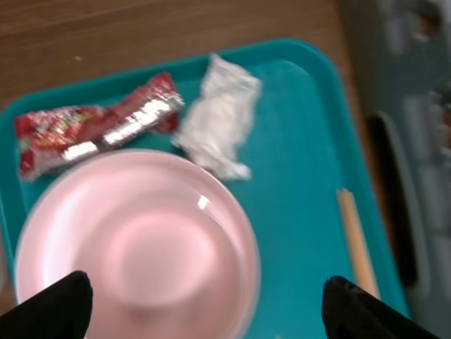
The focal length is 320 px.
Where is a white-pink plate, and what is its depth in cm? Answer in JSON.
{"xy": [137, 221], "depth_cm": 25.3}
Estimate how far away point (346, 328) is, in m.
0.080
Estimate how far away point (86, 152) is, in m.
0.239
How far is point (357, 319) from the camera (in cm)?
7.4
